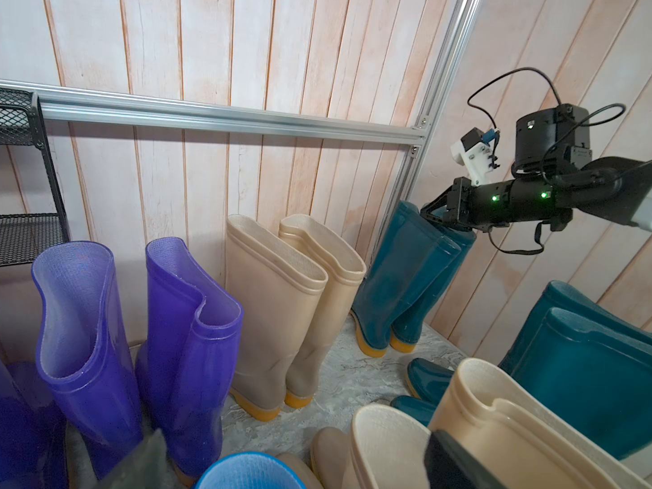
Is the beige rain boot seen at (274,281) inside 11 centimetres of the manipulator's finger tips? nope
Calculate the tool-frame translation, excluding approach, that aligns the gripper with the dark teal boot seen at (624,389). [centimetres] To center the dark teal boot seen at (624,389) on the tool axis, the gripper moves 36.2 centimetres right and 16.7 centimetres down.
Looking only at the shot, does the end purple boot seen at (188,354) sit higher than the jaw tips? Yep.
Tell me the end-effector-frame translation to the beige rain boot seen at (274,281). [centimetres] In the end effector's own frame, reaching the beige rain boot seen at (274,281) takes a move of 2.4 centimetres left, 7.9 centimetres down and 24.8 centimetres forward.
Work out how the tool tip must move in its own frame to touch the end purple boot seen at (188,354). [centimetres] In the end effector's frame, the offset from the fingertips to the end purple boot seen at (188,354) is 9.2 centimetres left, 8.7 centimetres down and 14.0 centimetres forward.
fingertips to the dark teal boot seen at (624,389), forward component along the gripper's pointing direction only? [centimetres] Around 17.8 centimetres to go.
